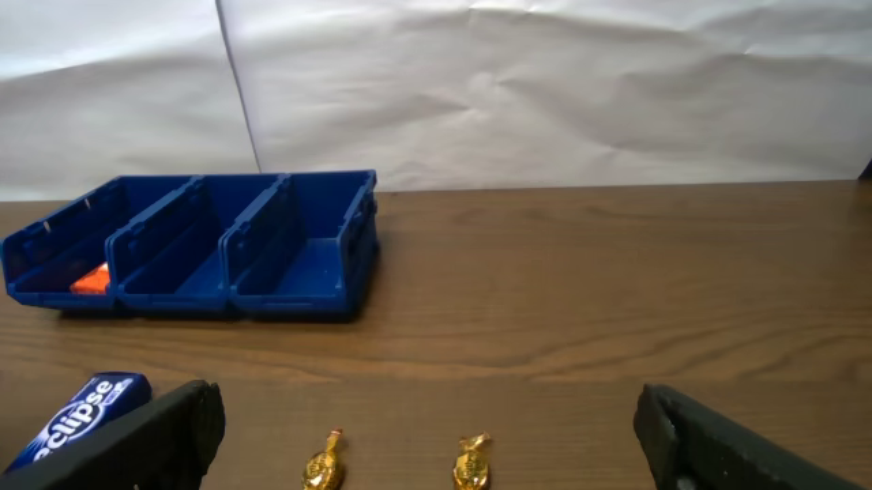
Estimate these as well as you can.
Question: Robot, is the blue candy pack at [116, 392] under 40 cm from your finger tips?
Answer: yep

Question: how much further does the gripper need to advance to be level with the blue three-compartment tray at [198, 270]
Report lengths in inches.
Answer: 12.5

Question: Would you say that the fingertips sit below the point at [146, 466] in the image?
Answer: nope

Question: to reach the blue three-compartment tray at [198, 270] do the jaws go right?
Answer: nope

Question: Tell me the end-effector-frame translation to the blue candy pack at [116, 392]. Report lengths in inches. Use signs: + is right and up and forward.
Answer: [-8.4, -5.8, 5.3]

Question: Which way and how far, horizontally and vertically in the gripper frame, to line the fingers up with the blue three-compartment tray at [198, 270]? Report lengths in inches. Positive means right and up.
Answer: [-9.8, -6.4]

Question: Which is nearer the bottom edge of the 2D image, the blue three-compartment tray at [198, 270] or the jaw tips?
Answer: the jaw tips

